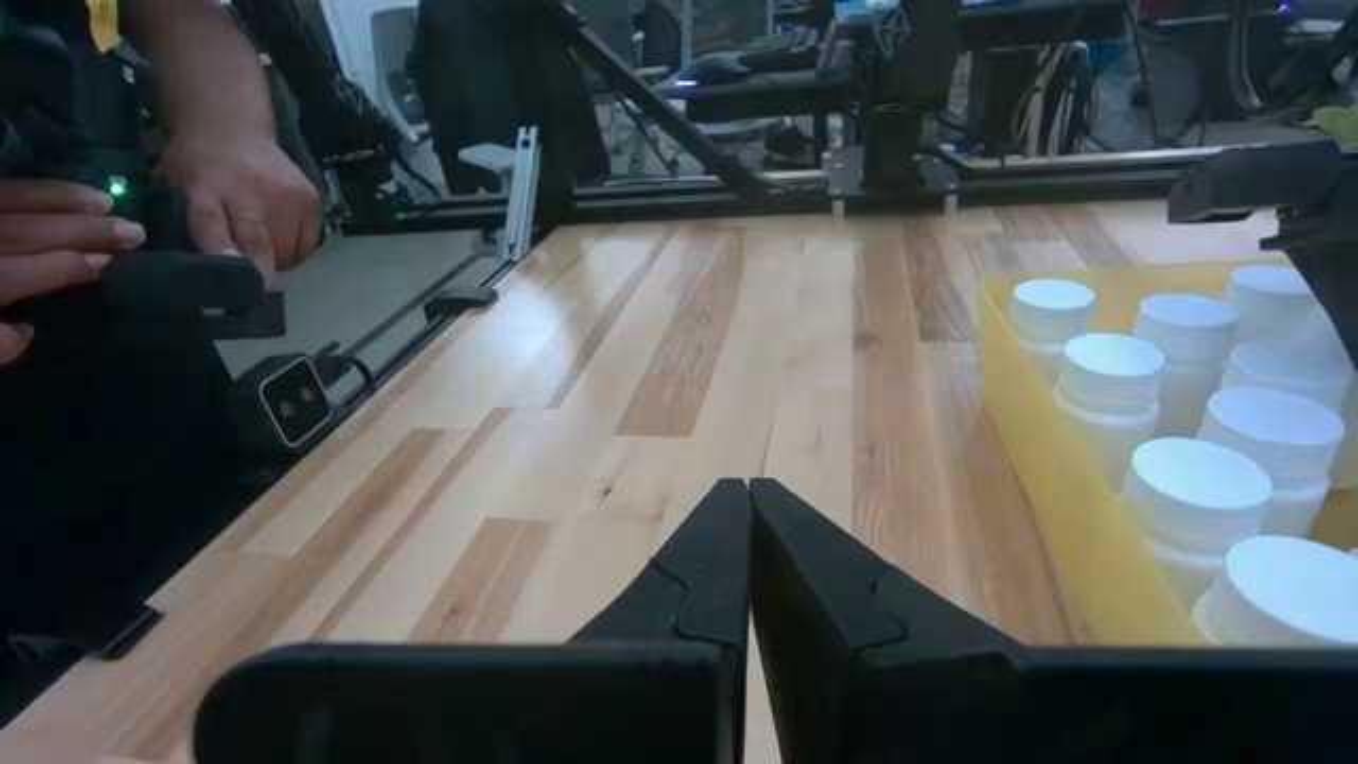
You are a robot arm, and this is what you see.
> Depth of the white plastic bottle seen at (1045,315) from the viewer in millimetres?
About 319 mm.
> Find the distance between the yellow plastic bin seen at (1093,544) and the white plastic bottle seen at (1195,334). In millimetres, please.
About 122 mm.
